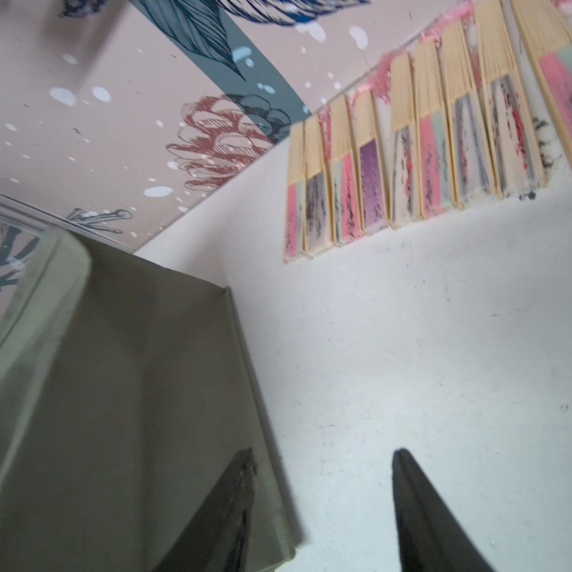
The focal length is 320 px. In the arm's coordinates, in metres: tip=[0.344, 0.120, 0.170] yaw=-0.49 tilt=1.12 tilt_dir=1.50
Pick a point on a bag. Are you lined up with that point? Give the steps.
Bag: at (115, 396)
Going straight down, the gripper lands at: (483, 471)
Offset right in the picture ≈ -0.245 m
Offset up in the picture ≈ 0.049 m
Picture right, in the arm's axes = (cos(yaw), sin(yaw)) = (cos(-0.49), sin(-0.49)) = (0.882, -0.471)
Picture up, in the arm's axes = (-sin(yaw), cos(yaw)) = (0.471, 0.882)
Move = offset right × picture right + offset up × picture up = -0.245 × (0.882, -0.471) + 0.049 × (0.471, 0.882) = (-0.193, 0.159) m
Goal = tip + move = (0.344, 0.120) + (-0.193, 0.159) = (0.151, 0.279) m
Length of the move = √((-0.193)² + 0.159²) = 0.250 m
Lined up (within 0.02 m)? 0.250 ≥ 0.02, so no
